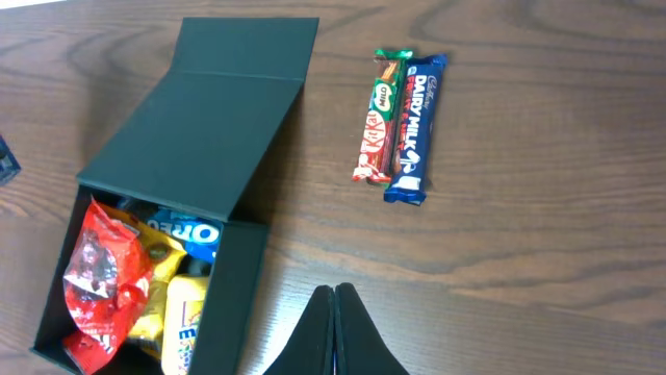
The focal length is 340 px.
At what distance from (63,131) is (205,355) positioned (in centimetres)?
41.9

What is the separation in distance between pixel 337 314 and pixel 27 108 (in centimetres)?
68.5

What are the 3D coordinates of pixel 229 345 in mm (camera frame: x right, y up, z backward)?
(-100, -159, -336)

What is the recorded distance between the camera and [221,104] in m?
0.382

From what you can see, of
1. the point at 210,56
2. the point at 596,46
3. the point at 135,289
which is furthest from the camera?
the point at 210,56

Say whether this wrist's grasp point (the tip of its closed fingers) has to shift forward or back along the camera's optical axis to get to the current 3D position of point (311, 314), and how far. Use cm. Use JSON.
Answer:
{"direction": "back", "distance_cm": 2.1}

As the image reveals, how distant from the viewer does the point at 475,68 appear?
323 mm

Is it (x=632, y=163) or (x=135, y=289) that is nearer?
(x=632, y=163)

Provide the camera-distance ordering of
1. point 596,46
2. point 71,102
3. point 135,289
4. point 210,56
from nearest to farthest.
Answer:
point 596,46 < point 135,289 < point 210,56 < point 71,102

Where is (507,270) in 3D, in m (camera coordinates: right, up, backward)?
(0.153, -0.073, -0.290)

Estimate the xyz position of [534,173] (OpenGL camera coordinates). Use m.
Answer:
(0.179, 0.011, -0.294)

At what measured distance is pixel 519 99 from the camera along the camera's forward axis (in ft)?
1.003

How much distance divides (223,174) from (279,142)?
8.3cm

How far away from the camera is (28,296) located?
1.553ft

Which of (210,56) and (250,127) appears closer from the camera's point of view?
(250,127)

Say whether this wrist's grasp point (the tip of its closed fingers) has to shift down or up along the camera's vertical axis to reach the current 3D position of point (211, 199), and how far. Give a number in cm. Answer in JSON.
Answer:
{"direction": "up", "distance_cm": 2.2}

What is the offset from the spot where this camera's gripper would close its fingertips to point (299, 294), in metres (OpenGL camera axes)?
(-0.031, -0.077, -0.252)

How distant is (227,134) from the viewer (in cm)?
35.1

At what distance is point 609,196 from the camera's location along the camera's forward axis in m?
0.274

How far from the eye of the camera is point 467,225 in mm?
305

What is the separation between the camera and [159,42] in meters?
0.462

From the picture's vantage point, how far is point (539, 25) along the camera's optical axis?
30.9 cm

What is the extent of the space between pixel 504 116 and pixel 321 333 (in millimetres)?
306

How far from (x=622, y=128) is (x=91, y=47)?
2.190 feet

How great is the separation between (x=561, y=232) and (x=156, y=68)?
0.506 metres

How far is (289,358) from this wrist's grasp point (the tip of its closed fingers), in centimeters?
3.8
